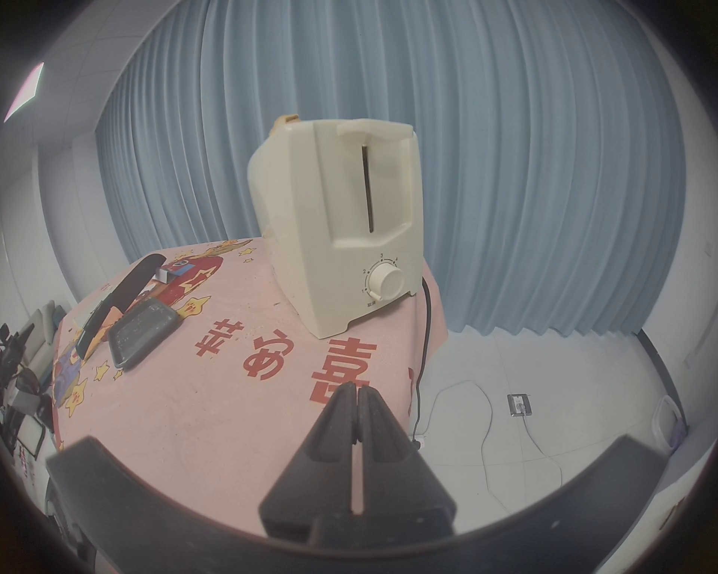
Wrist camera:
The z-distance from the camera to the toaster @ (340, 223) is 0.130 meters.
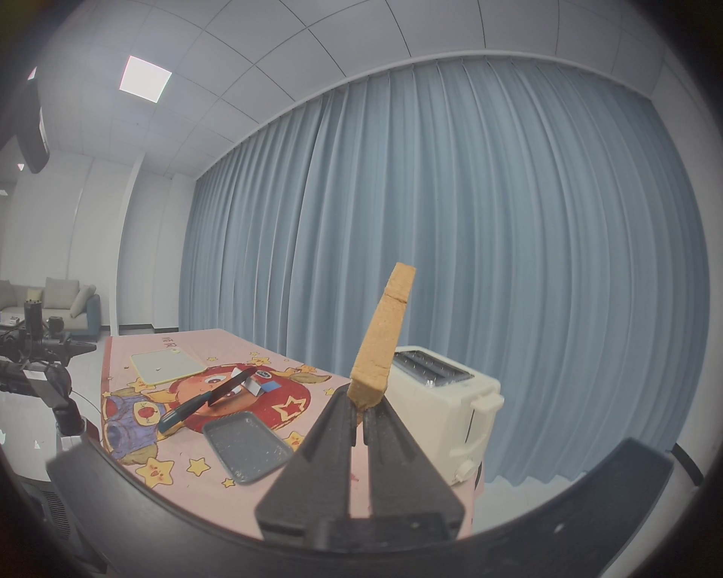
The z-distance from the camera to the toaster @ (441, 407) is 0.192 meters.
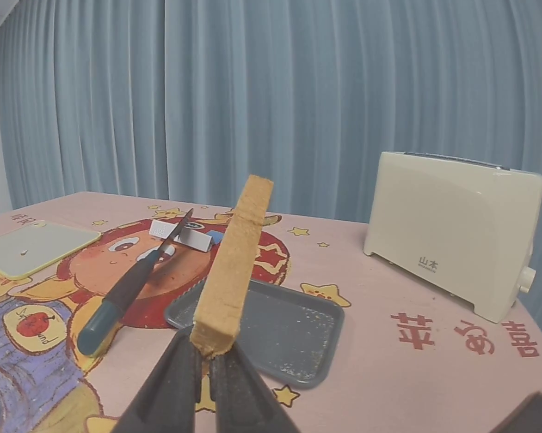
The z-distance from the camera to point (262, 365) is 0.173 meters.
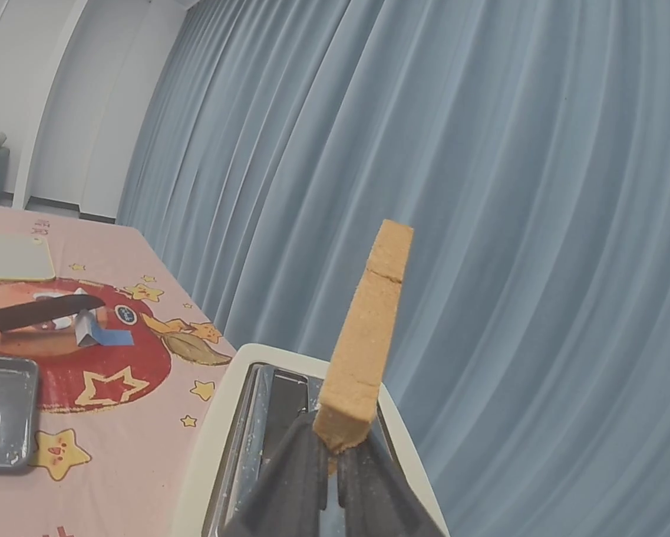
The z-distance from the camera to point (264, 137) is 1.335 meters.
